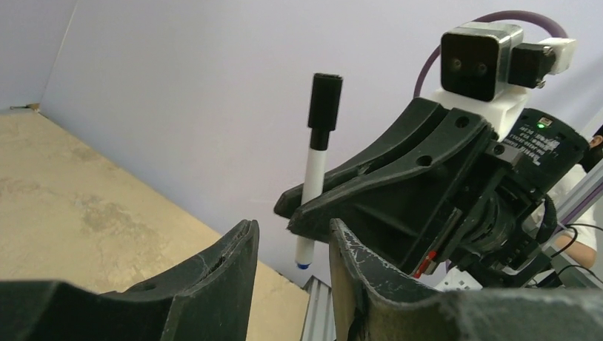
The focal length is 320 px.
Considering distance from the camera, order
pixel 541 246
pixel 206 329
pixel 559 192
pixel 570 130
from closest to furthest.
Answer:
pixel 206 329 < pixel 570 130 < pixel 541 246 < pixel 559 192

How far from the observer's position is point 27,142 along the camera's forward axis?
592 millimetres

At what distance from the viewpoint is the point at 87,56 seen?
0.686m

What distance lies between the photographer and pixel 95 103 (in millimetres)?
706

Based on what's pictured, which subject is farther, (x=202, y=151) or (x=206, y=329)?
(x=202, y=151)

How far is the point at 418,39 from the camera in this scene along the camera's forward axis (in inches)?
23.94

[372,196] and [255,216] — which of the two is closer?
[372,196]

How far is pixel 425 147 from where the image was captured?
177mm

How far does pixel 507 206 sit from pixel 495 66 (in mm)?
124

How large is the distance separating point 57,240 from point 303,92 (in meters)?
0.477

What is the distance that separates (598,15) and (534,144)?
0.595 metres

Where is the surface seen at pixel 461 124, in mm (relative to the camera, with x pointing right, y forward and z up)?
(92, 180, 26)

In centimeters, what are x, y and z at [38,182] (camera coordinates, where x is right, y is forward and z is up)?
(-43.3, 53.1, -2.0)

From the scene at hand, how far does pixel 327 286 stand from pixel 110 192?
49.9cm

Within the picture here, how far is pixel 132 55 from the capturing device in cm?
67.2

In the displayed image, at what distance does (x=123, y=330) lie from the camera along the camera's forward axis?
0.045 m

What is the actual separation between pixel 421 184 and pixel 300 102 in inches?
19.61

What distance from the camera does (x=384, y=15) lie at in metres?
0.603

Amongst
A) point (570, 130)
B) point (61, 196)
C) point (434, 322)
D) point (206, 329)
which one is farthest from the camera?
point (61, 196)

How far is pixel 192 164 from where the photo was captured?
70.8 centimetres

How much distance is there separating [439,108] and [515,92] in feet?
0.161

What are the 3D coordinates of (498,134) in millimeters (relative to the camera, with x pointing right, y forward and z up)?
(115, 183, 21)

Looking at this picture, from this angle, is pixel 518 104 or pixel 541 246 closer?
pixel 518 104
